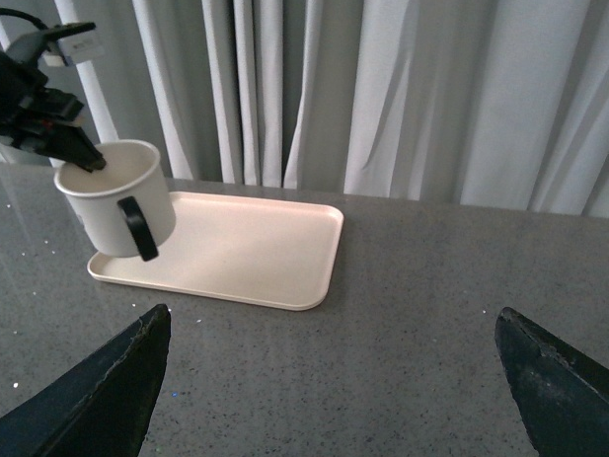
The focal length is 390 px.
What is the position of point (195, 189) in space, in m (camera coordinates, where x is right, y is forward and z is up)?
(-0.192, 0.693, 0.070)

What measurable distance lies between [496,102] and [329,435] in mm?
471

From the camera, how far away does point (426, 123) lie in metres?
0.575

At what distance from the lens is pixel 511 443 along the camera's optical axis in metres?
0.313

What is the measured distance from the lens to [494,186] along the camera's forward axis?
605 mm

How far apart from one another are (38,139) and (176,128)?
0.353 m

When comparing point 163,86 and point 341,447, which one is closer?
point 341,447

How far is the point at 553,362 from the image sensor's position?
0.079 m

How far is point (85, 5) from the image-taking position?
588 mm

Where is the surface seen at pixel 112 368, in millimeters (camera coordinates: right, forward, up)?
(-36, 73, -26)

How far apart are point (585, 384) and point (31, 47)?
0.405 meters

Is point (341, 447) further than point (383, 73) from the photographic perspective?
No

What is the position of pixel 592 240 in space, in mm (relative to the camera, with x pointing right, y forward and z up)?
(409, 556, -17)

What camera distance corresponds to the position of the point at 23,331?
41.2 centimetres

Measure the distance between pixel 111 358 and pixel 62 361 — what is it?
37.8 cm

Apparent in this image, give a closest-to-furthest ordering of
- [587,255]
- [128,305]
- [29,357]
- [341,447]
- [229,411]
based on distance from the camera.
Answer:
[341,447] → [229,411] → [29,357] → [128,305] → [587,255]

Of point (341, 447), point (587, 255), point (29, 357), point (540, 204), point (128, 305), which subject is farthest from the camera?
point (540, 204)

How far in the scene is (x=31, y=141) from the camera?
1.067ft

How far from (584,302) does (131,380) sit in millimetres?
518

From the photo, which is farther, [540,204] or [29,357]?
[540,204]

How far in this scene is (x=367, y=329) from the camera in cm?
41.6

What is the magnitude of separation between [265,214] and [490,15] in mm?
407

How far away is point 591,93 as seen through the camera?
0.493m
